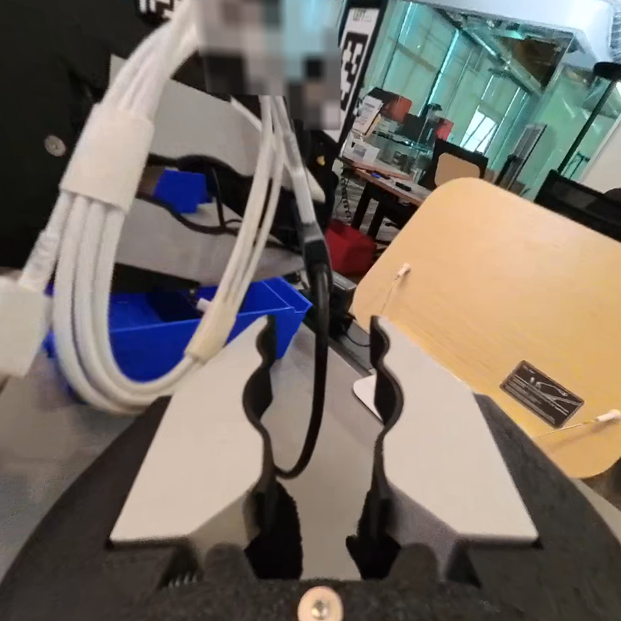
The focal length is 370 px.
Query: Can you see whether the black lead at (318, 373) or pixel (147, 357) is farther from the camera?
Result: Pixel (147, 357)
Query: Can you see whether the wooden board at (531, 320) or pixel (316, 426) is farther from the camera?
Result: The wooden board at (531, 320)
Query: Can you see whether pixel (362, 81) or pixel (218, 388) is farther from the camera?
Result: Pixel (362, 81)
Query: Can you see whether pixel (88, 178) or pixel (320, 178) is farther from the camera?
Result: Pixel (320, 178)
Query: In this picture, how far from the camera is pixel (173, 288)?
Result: 0.164 m
